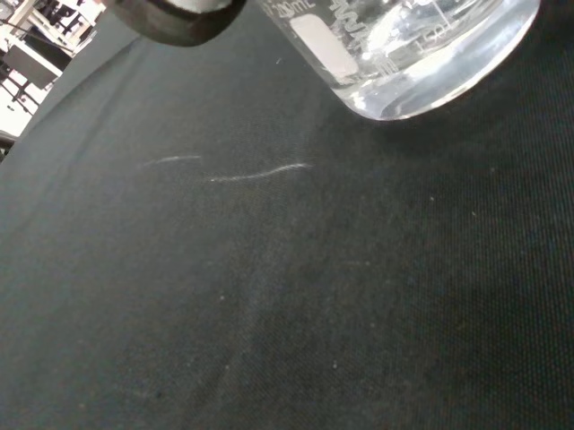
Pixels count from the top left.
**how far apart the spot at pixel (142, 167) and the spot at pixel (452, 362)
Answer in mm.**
218 mm

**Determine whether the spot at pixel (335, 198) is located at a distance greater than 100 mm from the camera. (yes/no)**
yes

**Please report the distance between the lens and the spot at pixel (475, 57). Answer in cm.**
Looks like 13.5 cm.

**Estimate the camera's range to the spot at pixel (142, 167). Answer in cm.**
Roughly 28.6 cm.

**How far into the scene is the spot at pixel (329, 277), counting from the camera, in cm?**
Close to 14.0 cm.

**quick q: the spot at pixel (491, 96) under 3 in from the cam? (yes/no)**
no

